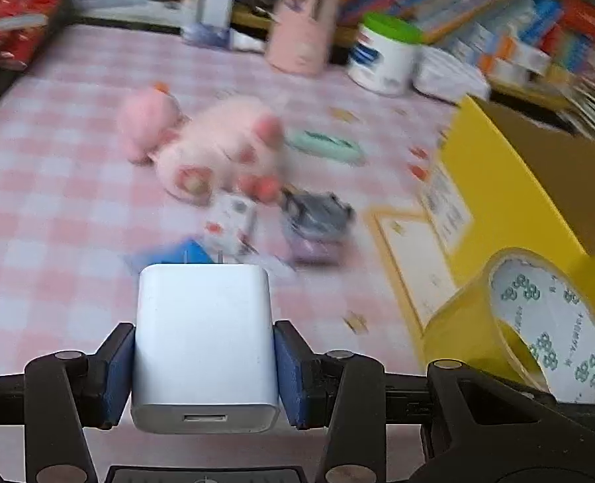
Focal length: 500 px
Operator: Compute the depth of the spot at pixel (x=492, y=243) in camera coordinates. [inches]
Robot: Approx. 14 inches.
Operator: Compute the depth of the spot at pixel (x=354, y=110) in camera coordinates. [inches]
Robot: Approx. 25 inches.
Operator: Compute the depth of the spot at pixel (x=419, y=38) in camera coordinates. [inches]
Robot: Approx. 26 inches.
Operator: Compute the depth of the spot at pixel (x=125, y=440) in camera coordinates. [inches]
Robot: Approx. 9 inches.
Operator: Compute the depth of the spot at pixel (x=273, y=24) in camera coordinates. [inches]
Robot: Approx. 25 inches.
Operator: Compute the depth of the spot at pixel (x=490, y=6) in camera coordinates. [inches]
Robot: Approx. 31 inches.
